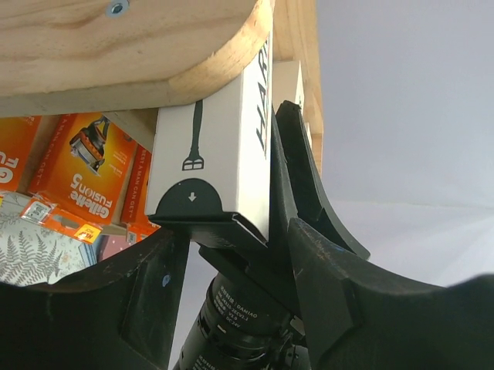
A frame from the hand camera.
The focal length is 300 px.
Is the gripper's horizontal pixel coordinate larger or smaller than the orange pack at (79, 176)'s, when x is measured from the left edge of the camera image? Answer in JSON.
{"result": "larger"}
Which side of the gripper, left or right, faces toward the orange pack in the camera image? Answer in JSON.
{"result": "left"}
